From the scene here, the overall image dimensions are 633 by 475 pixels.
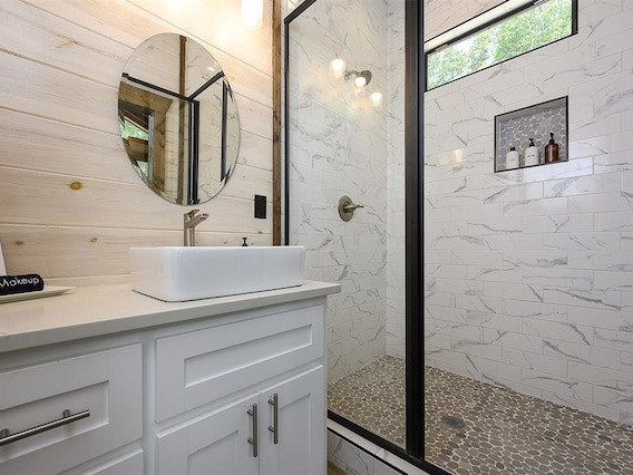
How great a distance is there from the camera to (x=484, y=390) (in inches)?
78.9

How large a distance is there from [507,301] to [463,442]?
96 cm

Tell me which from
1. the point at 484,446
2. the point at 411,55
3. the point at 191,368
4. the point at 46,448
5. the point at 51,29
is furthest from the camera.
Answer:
the point at 484,446

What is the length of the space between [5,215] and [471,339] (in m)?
2.46

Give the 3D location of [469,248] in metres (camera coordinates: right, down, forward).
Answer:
(1.04, 0.07, 2.17)

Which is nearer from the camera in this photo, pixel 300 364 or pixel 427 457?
pixel 300 364

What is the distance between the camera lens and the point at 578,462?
4.54ft

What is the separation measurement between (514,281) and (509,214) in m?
0.42

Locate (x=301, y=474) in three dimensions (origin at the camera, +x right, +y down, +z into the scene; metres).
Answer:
(-0.05, 0.74, 0.97)

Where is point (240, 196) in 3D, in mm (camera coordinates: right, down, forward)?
(-366, -193, 1444)

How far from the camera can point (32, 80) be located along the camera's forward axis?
0.87m

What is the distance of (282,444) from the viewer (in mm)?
906

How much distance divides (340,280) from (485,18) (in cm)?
199

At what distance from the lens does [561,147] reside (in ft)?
6.24

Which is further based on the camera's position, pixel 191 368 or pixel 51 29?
pixel 51 29

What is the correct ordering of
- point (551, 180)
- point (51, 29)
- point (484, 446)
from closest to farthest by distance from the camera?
point (51, 29) → point (484, 446) → point (551, 180)

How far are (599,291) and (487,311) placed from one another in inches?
22.4

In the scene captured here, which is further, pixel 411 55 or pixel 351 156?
pixel 351 156

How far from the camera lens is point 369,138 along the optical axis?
2086mm

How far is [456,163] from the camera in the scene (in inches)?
87.0

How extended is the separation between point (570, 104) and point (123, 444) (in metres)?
2.49

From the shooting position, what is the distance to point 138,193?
1.10 meters

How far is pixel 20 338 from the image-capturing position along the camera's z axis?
47 cm
